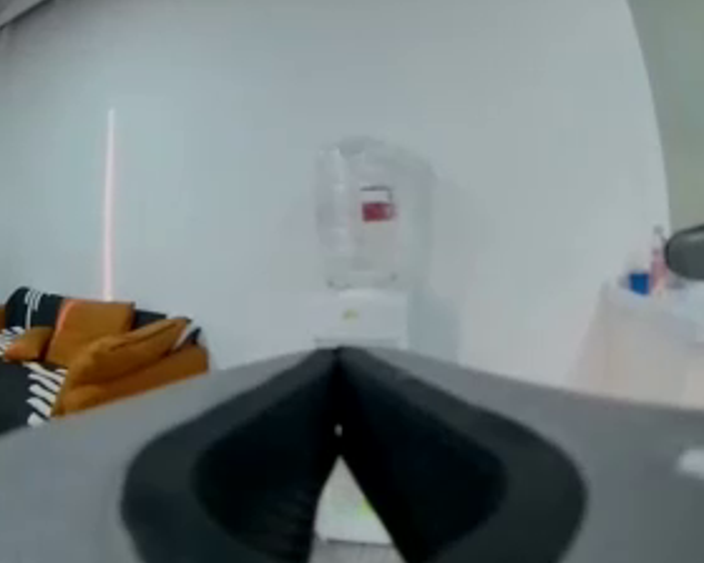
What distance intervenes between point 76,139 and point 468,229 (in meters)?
2.203

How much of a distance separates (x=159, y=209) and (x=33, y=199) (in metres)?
1.185

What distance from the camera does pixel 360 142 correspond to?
1136 mm

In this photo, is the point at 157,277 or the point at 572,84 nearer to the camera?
the point at 572,84

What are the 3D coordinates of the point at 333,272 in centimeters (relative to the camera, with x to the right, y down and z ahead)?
(-5.9, -2.6, 121.9)

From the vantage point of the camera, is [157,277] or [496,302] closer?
[496,302]

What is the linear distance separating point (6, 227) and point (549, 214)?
10.700ft

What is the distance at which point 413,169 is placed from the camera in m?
1.349

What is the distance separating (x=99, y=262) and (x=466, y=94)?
2.008 meters

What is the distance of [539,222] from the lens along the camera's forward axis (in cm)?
127.4

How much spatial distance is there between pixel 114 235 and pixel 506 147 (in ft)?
6.287

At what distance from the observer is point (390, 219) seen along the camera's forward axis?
119.6cm

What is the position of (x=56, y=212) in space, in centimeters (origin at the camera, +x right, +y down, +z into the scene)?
(-180.2, -31.9, 192.7)

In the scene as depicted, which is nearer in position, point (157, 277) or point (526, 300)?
point (526, 300)

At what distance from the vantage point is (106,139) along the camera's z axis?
5.731 feet

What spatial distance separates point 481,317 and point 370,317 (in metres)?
0.477

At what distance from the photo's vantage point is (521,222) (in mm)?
1291

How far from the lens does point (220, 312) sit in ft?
5.464

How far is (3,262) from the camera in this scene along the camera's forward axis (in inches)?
84.66

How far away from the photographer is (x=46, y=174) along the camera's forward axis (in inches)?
75.84

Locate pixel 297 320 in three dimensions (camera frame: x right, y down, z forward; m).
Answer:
(-0.216, 0.162, 1.567)
